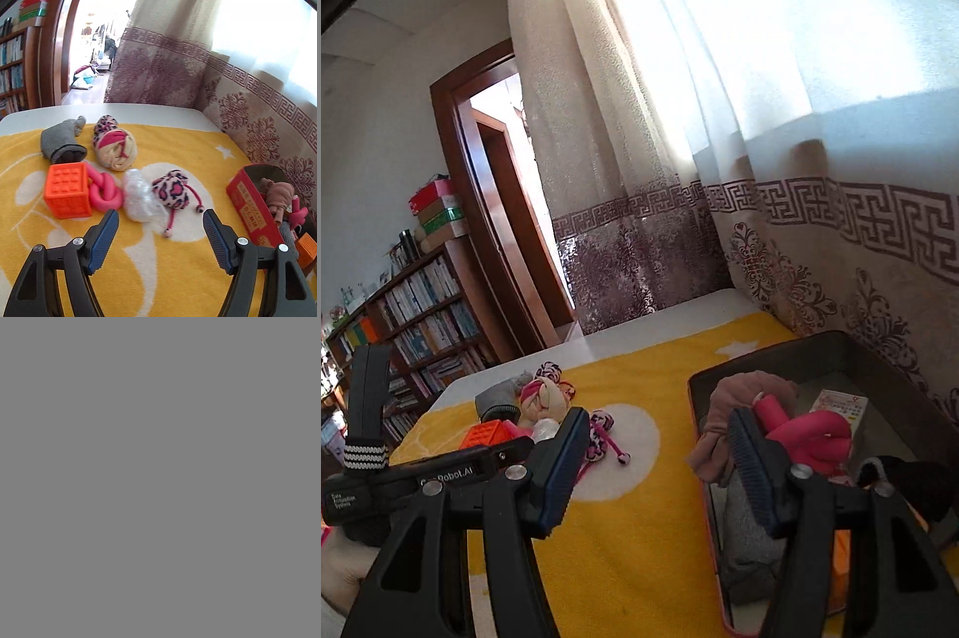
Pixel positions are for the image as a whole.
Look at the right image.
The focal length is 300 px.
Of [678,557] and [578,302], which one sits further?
[578,302]

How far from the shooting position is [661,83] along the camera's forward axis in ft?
1.602

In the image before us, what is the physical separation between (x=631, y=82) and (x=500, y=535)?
2.240ft

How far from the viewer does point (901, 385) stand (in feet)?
0.563

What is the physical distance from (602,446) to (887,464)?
26.8 cm

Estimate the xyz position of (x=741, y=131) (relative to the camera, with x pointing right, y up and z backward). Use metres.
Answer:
(0.108, 0.210, -0.274)

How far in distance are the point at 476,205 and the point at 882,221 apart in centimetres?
164.8

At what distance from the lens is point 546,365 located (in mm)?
474

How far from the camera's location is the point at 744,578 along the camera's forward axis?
0.110m

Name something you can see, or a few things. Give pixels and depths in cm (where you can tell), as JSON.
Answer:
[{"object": "pink foam knot", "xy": [806, 437], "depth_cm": 14.7}, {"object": "small box", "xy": [840, 405]}, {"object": "pink rolled cloth", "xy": [742, 398], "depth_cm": 18.6}]

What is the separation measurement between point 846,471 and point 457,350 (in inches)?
69.09

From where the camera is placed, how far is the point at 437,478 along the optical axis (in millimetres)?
122

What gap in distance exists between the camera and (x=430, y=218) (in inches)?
47.09

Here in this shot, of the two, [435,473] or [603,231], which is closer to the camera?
[435,473]

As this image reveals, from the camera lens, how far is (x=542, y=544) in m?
0.209

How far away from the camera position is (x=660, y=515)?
0.701 feet

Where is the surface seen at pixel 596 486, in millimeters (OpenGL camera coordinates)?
(-46, -166, -265)

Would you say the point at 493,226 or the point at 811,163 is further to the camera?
the point at 493,226
